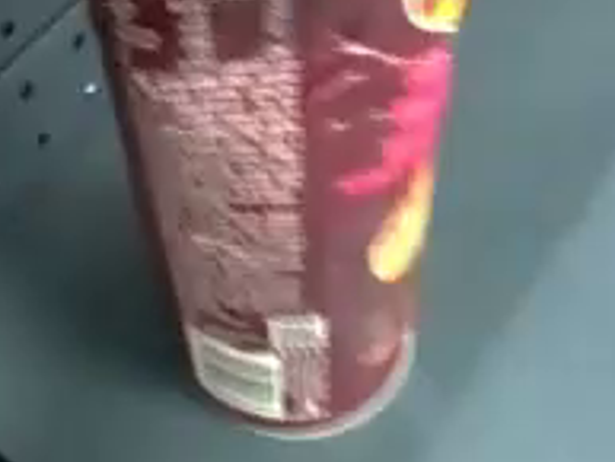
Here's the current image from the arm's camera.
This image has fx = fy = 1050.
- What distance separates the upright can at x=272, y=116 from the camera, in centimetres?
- 17.7 cm
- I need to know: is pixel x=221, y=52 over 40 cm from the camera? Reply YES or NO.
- NO
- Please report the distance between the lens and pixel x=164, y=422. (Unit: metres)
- 0.294 m
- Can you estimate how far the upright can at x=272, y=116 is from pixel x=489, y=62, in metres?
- 0.207 m
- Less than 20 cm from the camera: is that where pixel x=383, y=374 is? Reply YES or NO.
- NO
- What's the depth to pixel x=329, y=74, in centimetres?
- 17.1 cm
